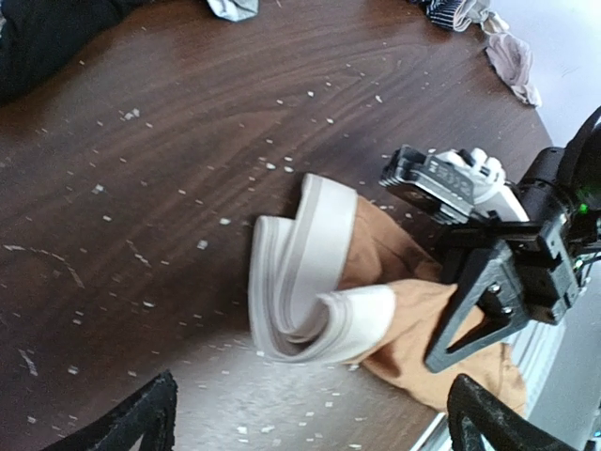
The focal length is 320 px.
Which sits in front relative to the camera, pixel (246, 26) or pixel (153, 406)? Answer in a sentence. Between pixel (246, 26) and pixel (153, 406), the lens is nearest to pixel (153, 406).
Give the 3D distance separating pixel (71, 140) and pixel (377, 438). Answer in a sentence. From pixel (71, 140) to pixel (377, 438) it is 28.4 centimetres.
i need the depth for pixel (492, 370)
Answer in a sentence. The z-distance from the camera to pixel (492, 370) is 20.8 centimetres.
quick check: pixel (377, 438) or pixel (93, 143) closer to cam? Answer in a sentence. In the depth comparison of pixel (377, 438) and pixel (93, 143), the closer one is pixel (93, 143).
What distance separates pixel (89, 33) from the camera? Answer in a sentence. Seen from the camera, pixel (89, 33) lies at a depth of 14.3 centimetres.
